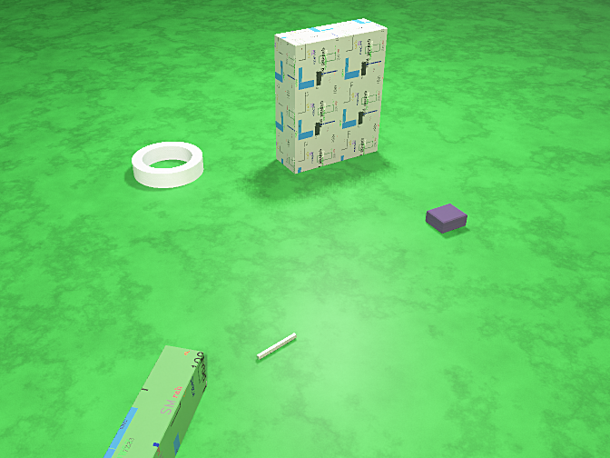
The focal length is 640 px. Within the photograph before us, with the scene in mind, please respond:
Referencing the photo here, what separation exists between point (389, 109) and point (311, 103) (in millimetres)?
297

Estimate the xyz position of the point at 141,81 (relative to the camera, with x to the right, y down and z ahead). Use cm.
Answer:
(-33.6, -30.3, 129.5)

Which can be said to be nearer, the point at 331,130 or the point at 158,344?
the point at 158,344

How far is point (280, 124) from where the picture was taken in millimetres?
963

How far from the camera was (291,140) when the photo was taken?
3.106 ft

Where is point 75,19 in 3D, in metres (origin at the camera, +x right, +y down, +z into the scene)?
(-0.612, -0.559, 1.676)

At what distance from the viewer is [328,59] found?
0.900m

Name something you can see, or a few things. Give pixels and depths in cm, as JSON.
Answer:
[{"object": "box", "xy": [328, 93], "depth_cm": 92.8}, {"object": "block", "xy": [446, 218], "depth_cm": 83.5}]

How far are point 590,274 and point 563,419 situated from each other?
0.238 m

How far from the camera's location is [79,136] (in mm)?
1075

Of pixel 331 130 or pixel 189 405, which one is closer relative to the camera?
pixel 189 405

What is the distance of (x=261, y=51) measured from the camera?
4.774 ft

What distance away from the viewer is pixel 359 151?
1016 millimetres

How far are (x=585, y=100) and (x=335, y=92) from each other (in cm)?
55.4

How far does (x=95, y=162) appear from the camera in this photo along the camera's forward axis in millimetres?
997

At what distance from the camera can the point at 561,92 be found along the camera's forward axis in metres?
1.251

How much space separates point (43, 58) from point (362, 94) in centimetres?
83.2

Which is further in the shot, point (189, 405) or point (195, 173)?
point (195, 173)
